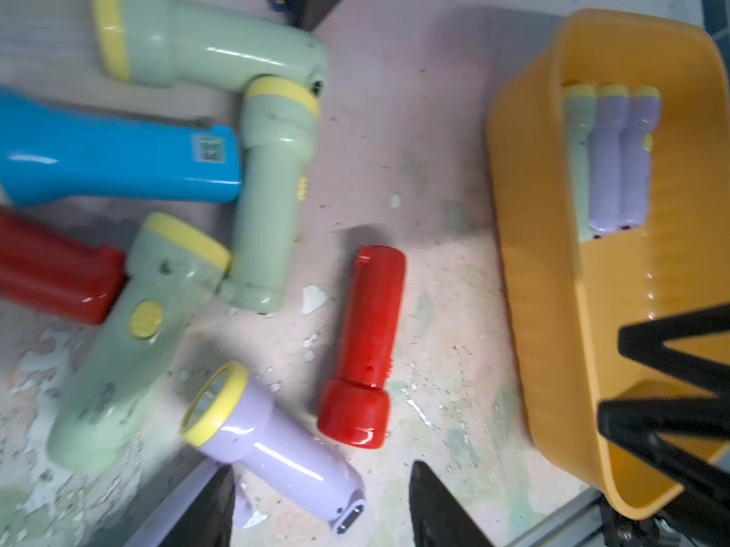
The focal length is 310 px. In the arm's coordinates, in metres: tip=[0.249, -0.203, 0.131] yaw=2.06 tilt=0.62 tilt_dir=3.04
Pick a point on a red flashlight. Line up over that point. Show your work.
Red flashlight: pixel (360, 346)
Spot straight below the gripper: (267, 393)
Error right in the image ≈ 0.058 m
Error up in the image ≈ 0.021 m
Image right, in the arm's axes = (cos(yaw), sin(yaw)) = (cos(2.06), sin(2.06)) = (-0.470, 0.883)
Image up, in the arm's axes = (-sin(yaw), cos(yaw)) = (-0.883, -0.470)
Move = error right × image right + error up × image up = 0.058 × (-0.470, 0.883) + 0.021 × (-0.883, -0.470) = (-0.046, 0.041) m
New position = tip + move = (0.249, -0.203) + (-0.046, 0.041) = (0.203, -0.162) m
Length of the move = √((-0.046)² + 0.041²) = 0.062 m
Lined up before moving (within 0.02 m)? 0.062 ≥ 0.02, so no
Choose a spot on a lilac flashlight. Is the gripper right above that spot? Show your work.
Lilac flashlight: pixel (268, 444)
Spot straight below the gripper: (267, 393)
Error right in the image ≈ 0.000 m
Error up in the image ≈ -0.026 m
Image right, in the arm's axes = (cos(yaw), sin(yaw)) = (cos(2.06), sin(2.06)) = (-0.470, 0.883)
Image up, in the arm's axes = (-sin(yaw), cos(yaw)) = (-0.883, -0.470)
Move = error right × image right + error up × image up = 0.000 × (-0.470, 0.883) + (-0.026) × (-0.883, -0.470) = (0.023, 0.012) m
New position = tip + move = (0.249, -0.203) + (0.023, 0.012) = (0.272, -0.191) m
Length of the move = √(0.023² + 0.012²) = 0.026 m
Lined up (within 0.02 m)? 0.026 ≥ 0.02, so no
